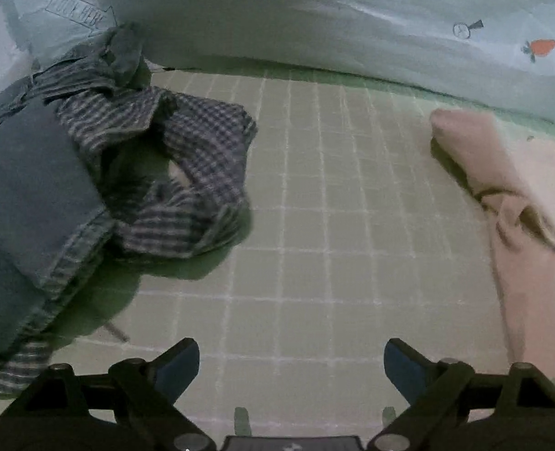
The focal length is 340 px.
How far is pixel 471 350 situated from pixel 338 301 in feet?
0.370

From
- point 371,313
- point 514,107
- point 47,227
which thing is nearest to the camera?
point 47,227

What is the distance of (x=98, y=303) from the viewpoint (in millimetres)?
235

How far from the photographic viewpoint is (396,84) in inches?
18.61

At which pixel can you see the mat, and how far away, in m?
(315, 215), 0.296 m

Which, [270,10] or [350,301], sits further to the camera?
[270,10]

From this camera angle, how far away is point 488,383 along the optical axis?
0.074 meters

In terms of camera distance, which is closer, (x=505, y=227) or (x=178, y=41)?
(x=505, y=227)

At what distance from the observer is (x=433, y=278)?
255mm

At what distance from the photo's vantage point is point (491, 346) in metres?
0.214

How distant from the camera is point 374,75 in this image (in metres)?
0.458

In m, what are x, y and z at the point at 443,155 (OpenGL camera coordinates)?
(0.198, 0.089, -0.364)

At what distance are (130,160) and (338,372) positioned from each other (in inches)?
10.99

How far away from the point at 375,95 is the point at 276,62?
0.516 ft

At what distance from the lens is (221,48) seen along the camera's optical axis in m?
0.461

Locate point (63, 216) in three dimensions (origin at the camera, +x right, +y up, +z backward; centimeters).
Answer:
(-14.4, 1.0, -19.2)

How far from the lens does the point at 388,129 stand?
1.285 feet

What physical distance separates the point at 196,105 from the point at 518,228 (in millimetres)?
385
